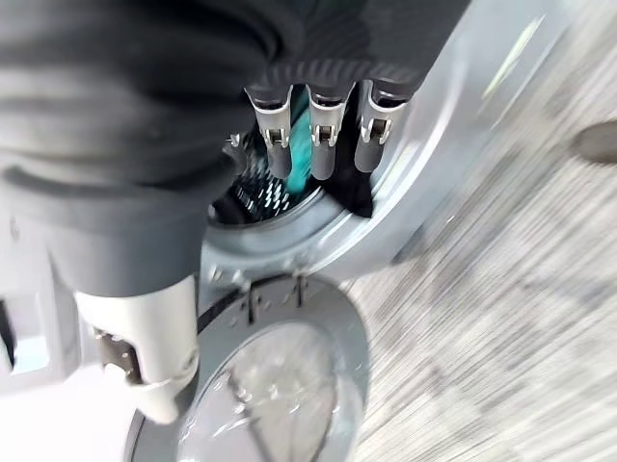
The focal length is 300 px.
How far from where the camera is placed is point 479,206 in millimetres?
575

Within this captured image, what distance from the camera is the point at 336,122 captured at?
0.143m

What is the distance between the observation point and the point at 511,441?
1.918 feet

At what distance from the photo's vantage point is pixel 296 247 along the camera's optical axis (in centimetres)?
47.7

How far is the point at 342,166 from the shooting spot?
439 millimetres

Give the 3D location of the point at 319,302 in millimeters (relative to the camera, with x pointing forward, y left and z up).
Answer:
(501, -43, -95)

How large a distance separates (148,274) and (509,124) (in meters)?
0.644

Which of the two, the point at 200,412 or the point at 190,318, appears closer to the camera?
the point at 190,318

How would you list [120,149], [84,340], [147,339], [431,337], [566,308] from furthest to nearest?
[431,337], [566,308], [84,340], [147,339], [120,149]

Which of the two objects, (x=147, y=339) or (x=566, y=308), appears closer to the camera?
(x=147, y=339)

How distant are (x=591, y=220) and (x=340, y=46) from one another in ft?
1.951

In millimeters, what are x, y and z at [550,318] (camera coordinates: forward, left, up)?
(516, -436, -124)

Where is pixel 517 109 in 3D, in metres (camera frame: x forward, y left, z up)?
(0.502, -0.368, 0.224)

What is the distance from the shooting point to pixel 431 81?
1.232ft

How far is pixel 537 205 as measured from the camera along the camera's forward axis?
0.511 metres

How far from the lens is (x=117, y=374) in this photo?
2.90 inches

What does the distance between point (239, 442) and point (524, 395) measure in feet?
1.692

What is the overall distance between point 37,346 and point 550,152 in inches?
30.13

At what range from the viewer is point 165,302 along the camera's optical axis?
0.216ft

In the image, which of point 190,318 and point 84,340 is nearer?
point 190,318

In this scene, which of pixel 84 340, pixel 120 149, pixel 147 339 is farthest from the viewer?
pixel 84 340

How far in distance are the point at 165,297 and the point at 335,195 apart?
0.420m

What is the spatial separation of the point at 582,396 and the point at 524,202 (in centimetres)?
33.2
